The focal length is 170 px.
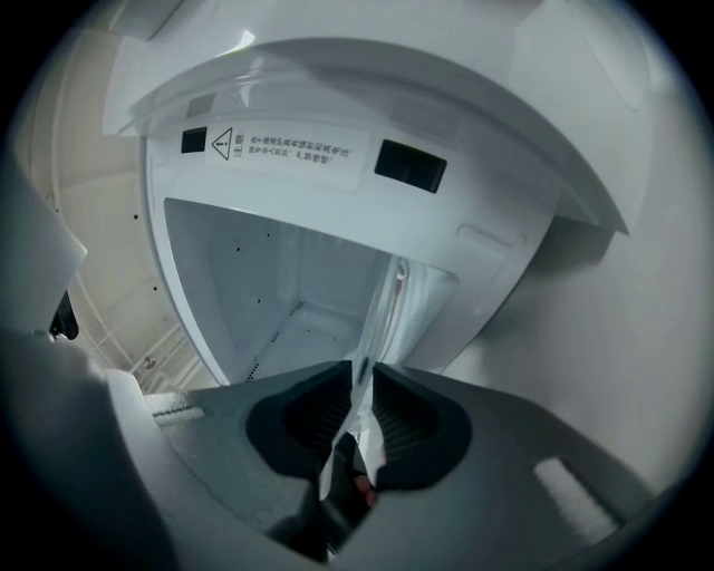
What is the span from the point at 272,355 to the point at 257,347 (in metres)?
0.03

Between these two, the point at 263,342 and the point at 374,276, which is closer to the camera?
the point at 263,342

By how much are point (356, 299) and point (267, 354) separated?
0.723 ft

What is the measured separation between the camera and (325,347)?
33.2 cm

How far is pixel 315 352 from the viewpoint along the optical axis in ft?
1.03

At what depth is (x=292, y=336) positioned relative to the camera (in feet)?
1.05

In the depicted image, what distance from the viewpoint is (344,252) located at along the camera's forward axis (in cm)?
33.7

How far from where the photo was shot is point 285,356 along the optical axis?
0.28 meters

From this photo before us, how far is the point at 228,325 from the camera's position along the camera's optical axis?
0.17 metres

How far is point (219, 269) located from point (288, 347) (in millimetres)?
207

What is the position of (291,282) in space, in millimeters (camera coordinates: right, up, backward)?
(-150, -4, -353)

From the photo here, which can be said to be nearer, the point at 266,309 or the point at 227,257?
the point at 227,257

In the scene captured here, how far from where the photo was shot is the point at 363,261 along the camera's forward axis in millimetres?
343

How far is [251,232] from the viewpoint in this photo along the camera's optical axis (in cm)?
19.0

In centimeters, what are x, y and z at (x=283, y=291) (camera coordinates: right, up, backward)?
(-16.2, -2.3, -33.8)

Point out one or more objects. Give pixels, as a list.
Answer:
- plate (379, 318)

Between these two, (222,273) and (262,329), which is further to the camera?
(262,329)

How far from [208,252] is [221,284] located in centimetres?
4.4
